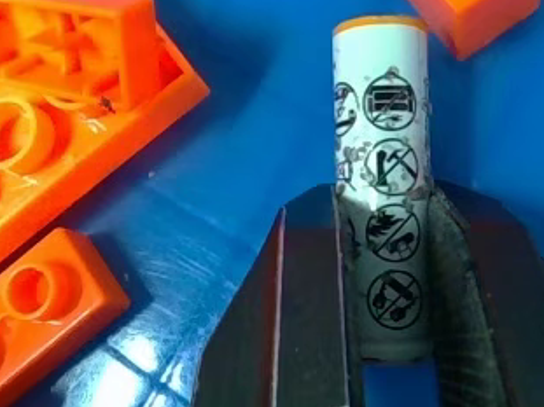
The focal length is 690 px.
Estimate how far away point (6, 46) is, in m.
0.110
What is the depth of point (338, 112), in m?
0.098
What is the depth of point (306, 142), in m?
0.112
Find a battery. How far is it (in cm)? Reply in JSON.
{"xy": [380, 200], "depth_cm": 9.2}
